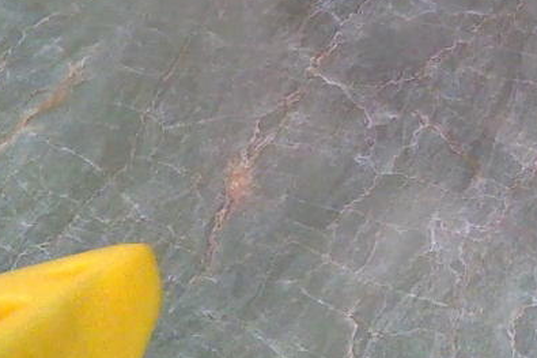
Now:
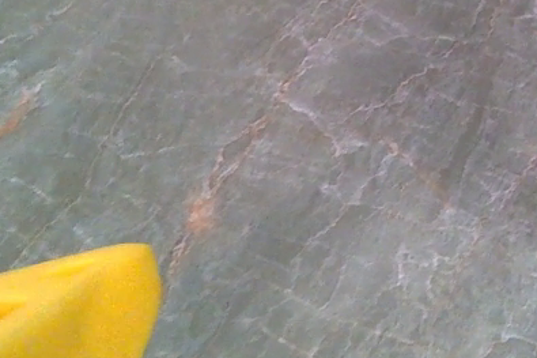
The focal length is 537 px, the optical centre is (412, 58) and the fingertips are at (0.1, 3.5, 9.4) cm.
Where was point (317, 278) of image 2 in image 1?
[353, 244]
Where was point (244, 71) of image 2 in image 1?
[277, 46]
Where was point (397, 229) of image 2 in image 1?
[429, 198]
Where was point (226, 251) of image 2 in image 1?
[265, 217]
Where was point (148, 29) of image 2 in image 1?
[184, 5]
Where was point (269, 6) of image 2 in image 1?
out of view
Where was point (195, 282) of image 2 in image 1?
[237, 246]
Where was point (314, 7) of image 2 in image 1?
out of view
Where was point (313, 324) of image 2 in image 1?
[350, 287]
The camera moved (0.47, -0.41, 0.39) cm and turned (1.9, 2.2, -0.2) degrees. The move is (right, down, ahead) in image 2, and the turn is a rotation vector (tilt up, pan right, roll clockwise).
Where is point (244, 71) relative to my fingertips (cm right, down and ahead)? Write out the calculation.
Same point in image 1: (277, 46)
Lens distortion: small, but the parallax is too slight for a reliable depth
Depth ≈ 25.9 cm
Right of the camera = (x - centre x) · depth / focal length = (244 - 412) · 25.9 / 537 = -8.1 cm
Down from the camera = (y - centre y) · depth / focal length = (71 - 58) · 25.9 / 537 = 0.6 cm
From the fingertips = (right, down, depth) - fingertips = (-8.1, 0.6, 25.9) - (0.1, 3.5, 9.4) = (-8.2, -2.9, 16.5) cm
Between the fingers? no
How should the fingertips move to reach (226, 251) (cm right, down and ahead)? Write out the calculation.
Same point in image 1: (265, 217)
Lens distortion: small, but the parallax is too slight for a reliable depth
Depth ≈ 20.8 cm
Right of the camera = (x - centre x) · depth / focal length = (226 - 412) · 20.8 / 537 = -7.2 cm
Down from the camera = (y - centre y) · depth / focal length = (251 - 58) · 20.8 / 537 = 7.5 cm
From the fingertips = (right, down, depth) - fingertips = (-7.2, 7.5, 20.8) - (0.1, 3.5, 9.4) = (-7.3, 4.0, 11.4) cm
Between the fingers? no
